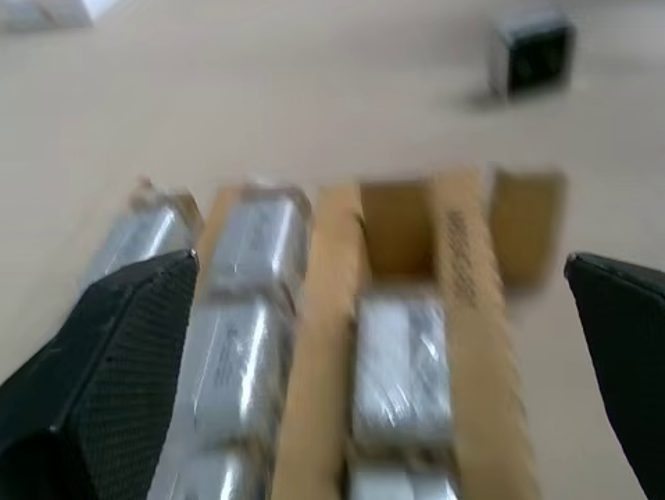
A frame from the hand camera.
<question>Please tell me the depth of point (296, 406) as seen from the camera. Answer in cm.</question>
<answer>From where the picture was taken, point (296, 406) is about 14.8 cm away.</answer>
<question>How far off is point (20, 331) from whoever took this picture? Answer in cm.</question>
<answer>Point (20, 331) has a depth from the camera of 24.0 cm.</answer>
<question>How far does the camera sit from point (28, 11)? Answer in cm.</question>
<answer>Looking through the camera, point (28, 11) is about 52.1 cm away.</answer>
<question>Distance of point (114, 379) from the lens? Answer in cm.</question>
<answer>The camera depth at point (114, 379) is 6.6 cm.</answer>
